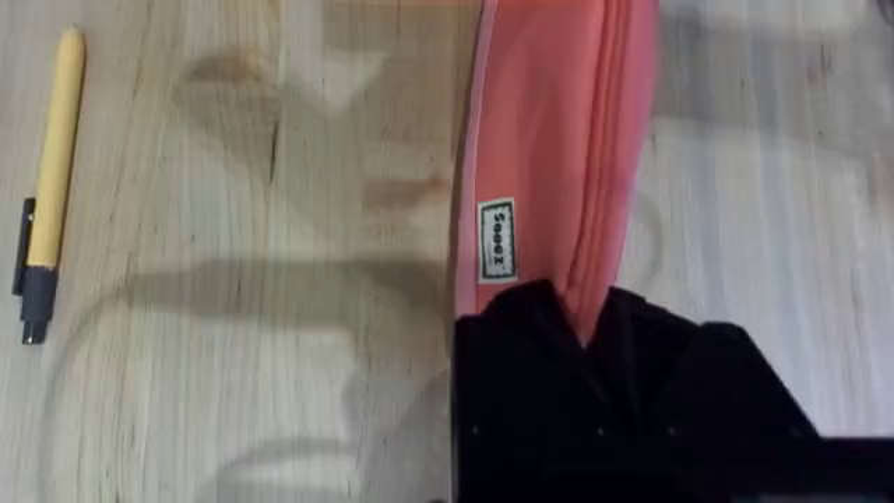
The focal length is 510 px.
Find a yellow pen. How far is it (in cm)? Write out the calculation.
Pixel: (50, 182)
Edge pixels: (27, 344), (69, 28)
Apparent size = sqrt((69 - 27)^2 + (344 - 28)^2) = 319 px
Physical size ≈ 14.6 cm
Depth = focal length * physical size / apparent size = 510 * 14.6 / 319 = 23.3 cm
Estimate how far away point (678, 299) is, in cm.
28.5
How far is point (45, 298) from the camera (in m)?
0.22
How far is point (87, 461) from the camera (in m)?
0.22
